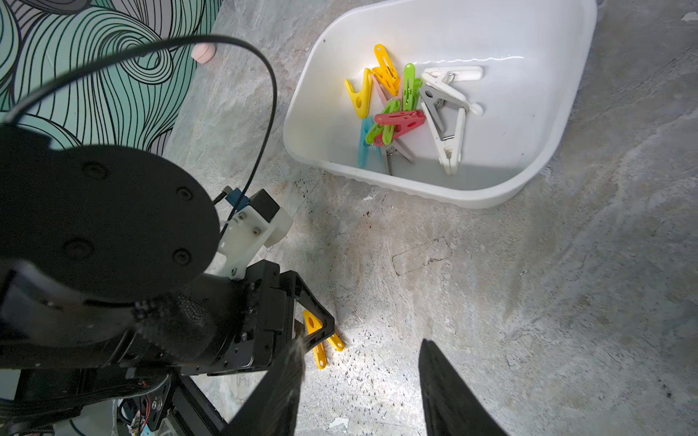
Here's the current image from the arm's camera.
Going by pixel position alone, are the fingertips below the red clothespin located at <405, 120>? Yes.
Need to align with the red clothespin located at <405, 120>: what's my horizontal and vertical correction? 50 mm right; 57 mm up.
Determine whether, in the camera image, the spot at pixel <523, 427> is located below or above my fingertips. Below.
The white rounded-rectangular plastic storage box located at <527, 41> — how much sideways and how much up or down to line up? 144 mm right; 118 mm up.
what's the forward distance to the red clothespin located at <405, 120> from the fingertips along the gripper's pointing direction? About 201 mm.
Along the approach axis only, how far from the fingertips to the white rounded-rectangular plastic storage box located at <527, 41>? About 185 mm.
